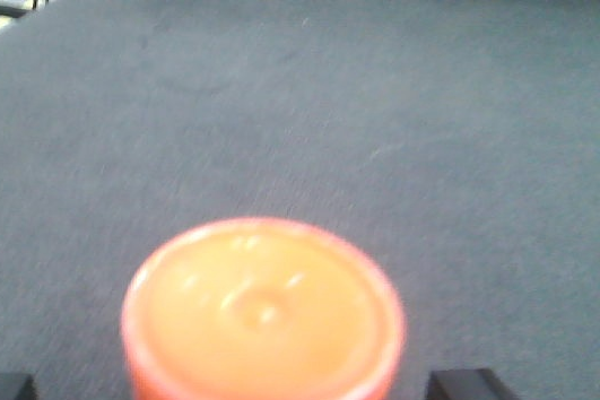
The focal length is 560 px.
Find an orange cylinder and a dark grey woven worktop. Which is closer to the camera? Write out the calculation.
Orange cylinder: pixel (262, 339), depth ≈ 9.1 cm
Dark grey woven worktop: pixel (385, 136), depth ≈ 26.9 cm
Depths: 9.1 < 26.9
Closer: orange cylinder
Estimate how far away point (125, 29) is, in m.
0.39
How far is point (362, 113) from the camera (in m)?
0.29
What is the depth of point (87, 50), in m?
0.37
